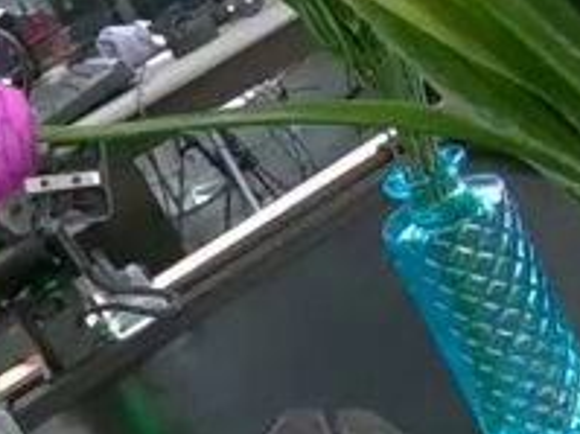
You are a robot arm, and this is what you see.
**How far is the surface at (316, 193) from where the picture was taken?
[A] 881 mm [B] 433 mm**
[A] 881 mm

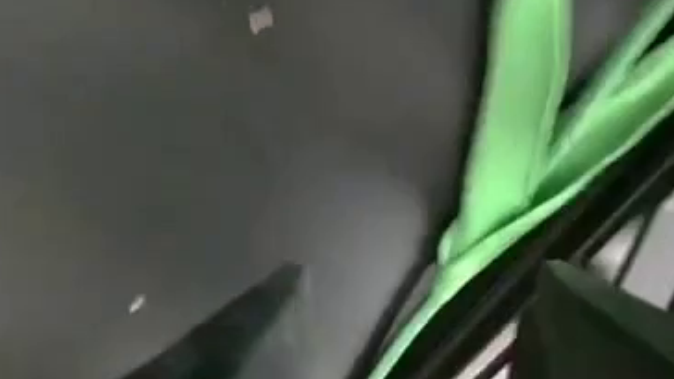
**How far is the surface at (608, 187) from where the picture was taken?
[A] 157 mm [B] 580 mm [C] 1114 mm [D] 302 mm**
[A] 157 mm

